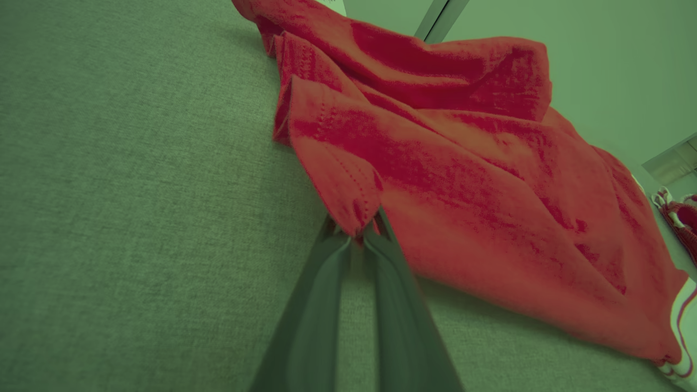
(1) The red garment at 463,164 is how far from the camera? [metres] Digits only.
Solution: 0.16
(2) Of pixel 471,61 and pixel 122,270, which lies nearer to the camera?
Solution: pixel 122,270
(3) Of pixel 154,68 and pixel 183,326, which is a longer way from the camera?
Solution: pixel 154,68
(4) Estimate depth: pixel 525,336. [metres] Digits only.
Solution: 0.15
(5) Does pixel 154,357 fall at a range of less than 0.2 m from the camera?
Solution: yes
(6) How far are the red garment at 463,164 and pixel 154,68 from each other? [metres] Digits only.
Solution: 0.19
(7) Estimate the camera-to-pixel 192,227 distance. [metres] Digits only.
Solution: 0.11
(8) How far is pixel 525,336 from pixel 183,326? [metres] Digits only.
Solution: 0.17
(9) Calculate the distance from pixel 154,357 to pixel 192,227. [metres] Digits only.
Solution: 0.05
